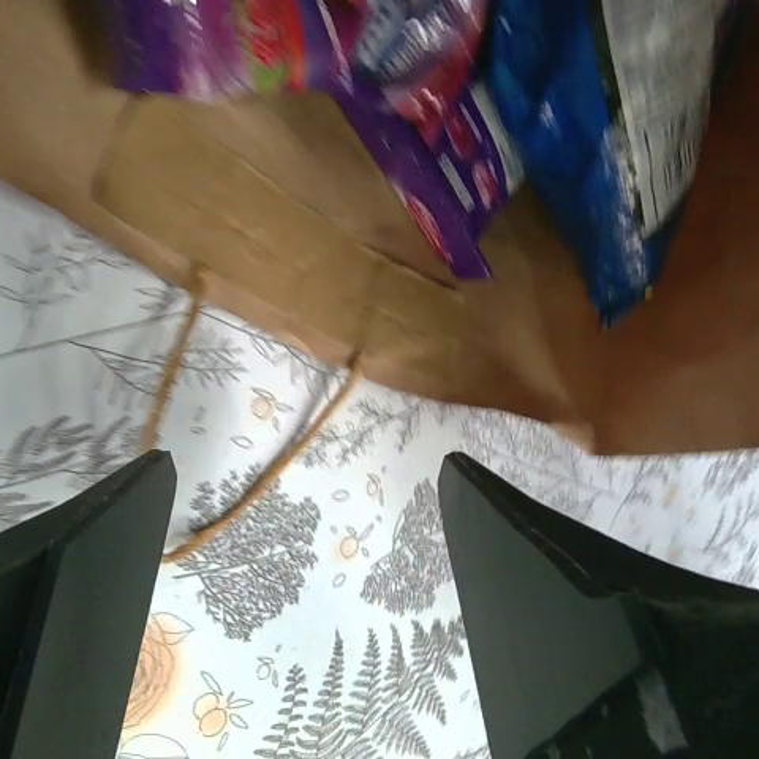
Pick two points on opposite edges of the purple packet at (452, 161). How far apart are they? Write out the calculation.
Real span: about 4.5 cm
Edge pixels: (400, 196), (502, 128)
Apparent span = sqrt((502 - 400)^2 + (196 - 128)^2) = 123 px
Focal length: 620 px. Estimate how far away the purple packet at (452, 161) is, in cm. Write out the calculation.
Distance = focal length * real span / apparent span = 620 * 4.5 / 123 = 22.7 cm
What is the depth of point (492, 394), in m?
0.291
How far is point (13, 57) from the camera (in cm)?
17.0
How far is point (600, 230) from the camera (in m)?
0.245
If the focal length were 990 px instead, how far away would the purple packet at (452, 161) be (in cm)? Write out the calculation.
Distance = focal length * real span / apparent span = 990 * 4.5 / 123 = 36.2 cm
